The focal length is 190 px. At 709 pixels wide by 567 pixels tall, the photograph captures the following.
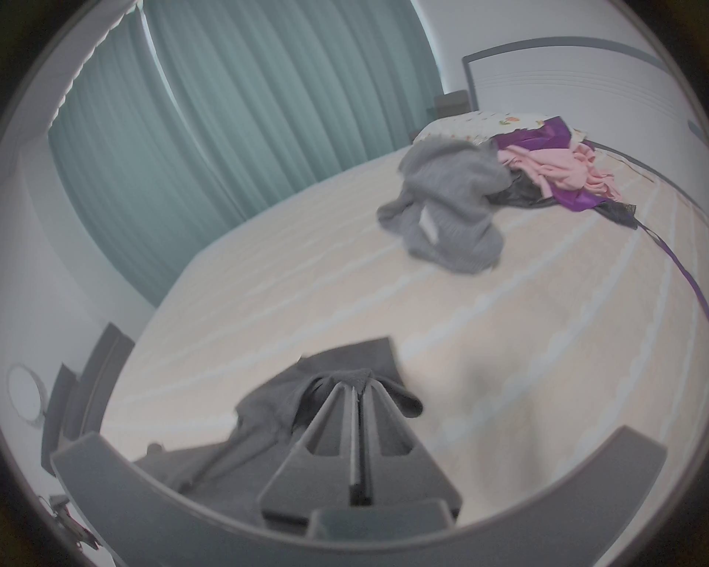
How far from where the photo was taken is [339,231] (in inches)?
14.93

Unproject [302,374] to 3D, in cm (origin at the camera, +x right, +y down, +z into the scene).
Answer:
(-4.5, 7.9, 15.5)

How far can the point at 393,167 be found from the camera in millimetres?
621

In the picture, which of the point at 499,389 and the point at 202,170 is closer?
the point at 499,389

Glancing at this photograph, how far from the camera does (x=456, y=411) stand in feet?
0.37

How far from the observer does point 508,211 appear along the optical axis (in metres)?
0.24

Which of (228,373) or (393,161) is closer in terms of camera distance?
(228,373)

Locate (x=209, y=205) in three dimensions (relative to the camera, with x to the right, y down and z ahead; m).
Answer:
(-1.072, -0.581, 1.154)

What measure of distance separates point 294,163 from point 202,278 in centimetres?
97.8

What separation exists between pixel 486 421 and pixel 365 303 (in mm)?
163

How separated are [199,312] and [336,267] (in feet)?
1.23

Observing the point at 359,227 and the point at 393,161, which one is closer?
the point at 359,227

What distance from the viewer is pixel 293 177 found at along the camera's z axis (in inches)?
46.62

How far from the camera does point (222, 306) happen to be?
0.36 meters

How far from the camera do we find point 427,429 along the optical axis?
113mm

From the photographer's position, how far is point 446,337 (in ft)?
0.52

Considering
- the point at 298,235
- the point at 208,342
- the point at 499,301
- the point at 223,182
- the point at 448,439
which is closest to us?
the point at 448,439

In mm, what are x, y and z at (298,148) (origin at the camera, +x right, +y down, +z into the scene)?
(-362, -892, 1070)

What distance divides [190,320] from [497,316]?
0.59 meters

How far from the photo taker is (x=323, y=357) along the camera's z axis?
16.0 centimetres

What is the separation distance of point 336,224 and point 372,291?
0.23 m

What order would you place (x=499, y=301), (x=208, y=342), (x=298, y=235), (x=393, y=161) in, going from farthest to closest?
(x=393, y=161)
(x=298, y=235)
(x=208, y=342)
(x=499, y=301)

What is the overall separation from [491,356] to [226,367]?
12.47 inches
